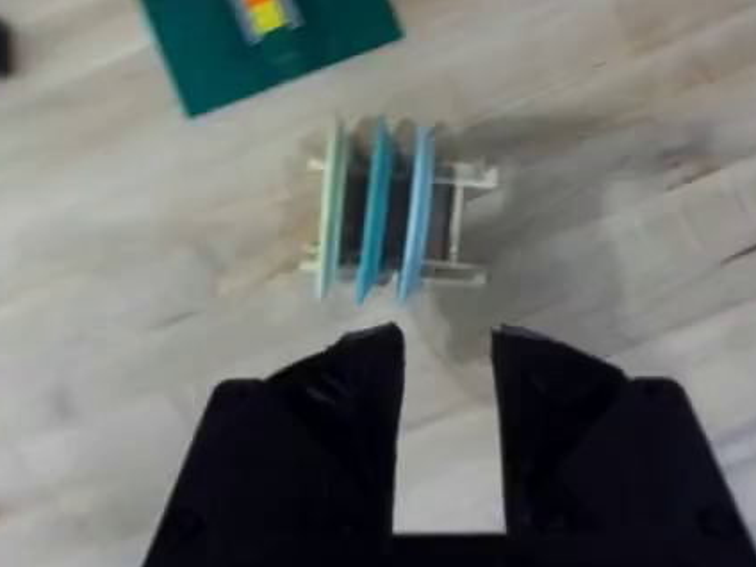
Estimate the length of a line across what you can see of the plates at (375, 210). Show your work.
Actual size: about 9.5 cm
Opposite edges: (366, 295), (386, 123)
Size in pixels = sqrt((386 - 366)^2 + (295 - 123)^2) = 173 px
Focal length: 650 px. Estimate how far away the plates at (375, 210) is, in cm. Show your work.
Distance = focal length * actual size / size in pixels = 650 * 9.5 / 173 = 35.7 cm
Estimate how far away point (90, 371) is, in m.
0.464
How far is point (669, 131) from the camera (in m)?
0.441
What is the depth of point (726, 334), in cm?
44.9
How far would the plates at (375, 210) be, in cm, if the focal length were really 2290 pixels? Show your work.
Distance = focal length * actual size / size in pixels = 2290 * 9.5 / 173 = 125.8 cm
